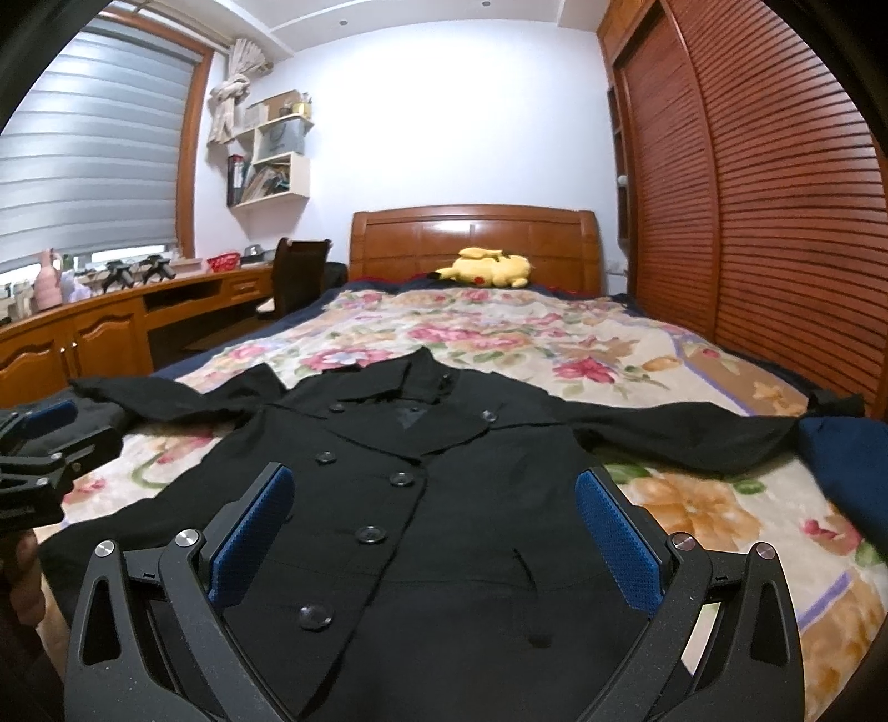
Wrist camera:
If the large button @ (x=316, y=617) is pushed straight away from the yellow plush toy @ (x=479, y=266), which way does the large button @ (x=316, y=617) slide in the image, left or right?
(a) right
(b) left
b
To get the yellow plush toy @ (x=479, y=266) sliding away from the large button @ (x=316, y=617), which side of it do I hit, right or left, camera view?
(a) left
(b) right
a
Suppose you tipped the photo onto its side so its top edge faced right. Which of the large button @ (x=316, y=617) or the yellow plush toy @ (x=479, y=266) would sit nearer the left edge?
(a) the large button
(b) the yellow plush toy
a
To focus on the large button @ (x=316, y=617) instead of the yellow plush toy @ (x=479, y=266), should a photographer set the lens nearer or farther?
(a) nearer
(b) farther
a
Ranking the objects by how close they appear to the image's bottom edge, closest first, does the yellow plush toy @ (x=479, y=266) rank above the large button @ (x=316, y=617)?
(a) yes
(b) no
b
